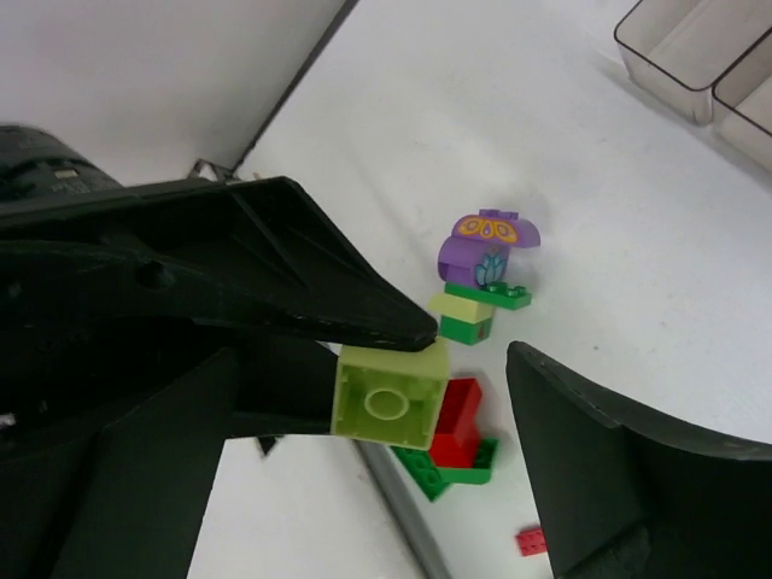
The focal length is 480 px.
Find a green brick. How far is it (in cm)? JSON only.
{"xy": [478, 475], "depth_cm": 37.2}
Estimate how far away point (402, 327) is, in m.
0.138
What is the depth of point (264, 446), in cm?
56.0
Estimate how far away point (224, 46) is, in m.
0.592
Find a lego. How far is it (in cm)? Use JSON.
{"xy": [390, 392], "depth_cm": 14.2}
